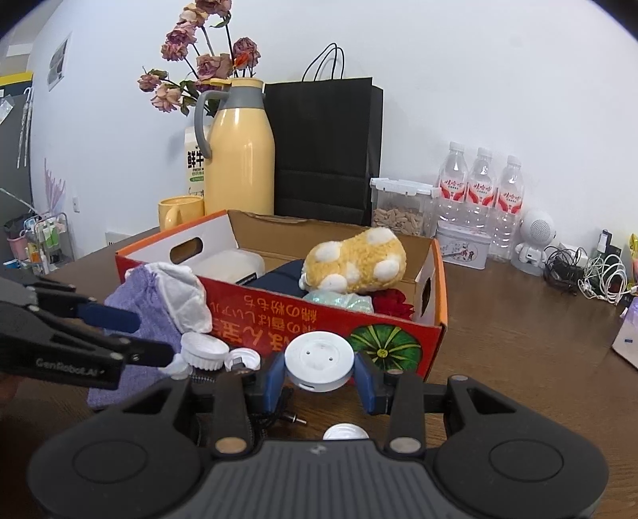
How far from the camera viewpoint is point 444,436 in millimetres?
178

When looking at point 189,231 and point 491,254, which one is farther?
point 491,254

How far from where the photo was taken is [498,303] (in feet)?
1.221

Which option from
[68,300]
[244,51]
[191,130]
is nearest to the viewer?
[68,300]

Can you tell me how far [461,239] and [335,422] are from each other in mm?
417

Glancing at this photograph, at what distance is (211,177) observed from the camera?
0.491m

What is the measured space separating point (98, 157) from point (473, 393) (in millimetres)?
1532

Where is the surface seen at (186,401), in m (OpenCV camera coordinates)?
(-0.039, 0.033, 0.077)

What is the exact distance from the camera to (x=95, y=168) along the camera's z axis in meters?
1.017

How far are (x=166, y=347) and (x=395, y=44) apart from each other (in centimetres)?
70.5

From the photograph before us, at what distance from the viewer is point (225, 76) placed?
1.561 feet

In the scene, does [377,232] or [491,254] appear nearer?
[377,232]

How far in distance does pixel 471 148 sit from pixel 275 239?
45.2 centimetres

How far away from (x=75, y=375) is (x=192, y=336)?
12.9cm

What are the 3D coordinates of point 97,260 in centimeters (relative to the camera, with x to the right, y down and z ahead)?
(-40.5, -5.1, 43.3)

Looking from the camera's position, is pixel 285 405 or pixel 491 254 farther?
pixel 491 254

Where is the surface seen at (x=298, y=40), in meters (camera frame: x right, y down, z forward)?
(-0.050, -0.612, 0.542)

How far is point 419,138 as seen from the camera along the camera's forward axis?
1.819ft

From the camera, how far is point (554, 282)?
45.6cm

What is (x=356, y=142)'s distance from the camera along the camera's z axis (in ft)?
1.652

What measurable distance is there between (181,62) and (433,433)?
1102mm

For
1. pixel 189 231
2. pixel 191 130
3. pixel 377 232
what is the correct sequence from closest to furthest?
pixel 377 232
pixel 189 231
pixel 191 130

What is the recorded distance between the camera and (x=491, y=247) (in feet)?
1.756
